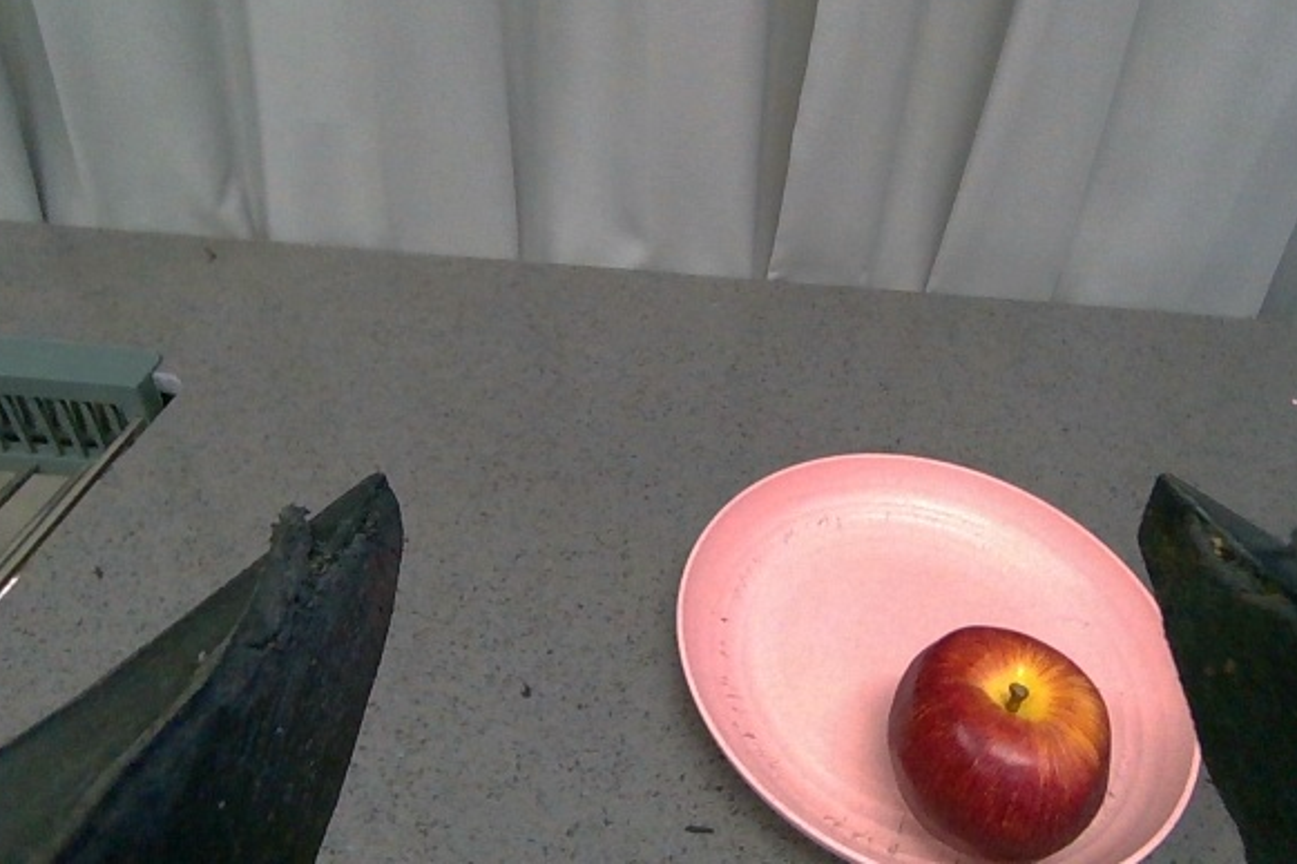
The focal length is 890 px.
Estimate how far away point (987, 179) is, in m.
0.638
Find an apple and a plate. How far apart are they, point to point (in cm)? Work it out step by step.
Apple: at (1001, 731), depth ≈ 30.4 cm
Plate: at (847, 561), depth ≈ 45.7 cm
Offset across the image ≈ 3.2 cm
Depth offset = 45.7 - 30.4 = 15.3 cm
Straight-line distance = √(offset across the image² + depth offset²) = √(3.2² + 15.3²) = 15.6 cm
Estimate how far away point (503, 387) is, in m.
0.576
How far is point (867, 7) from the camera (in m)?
0.581
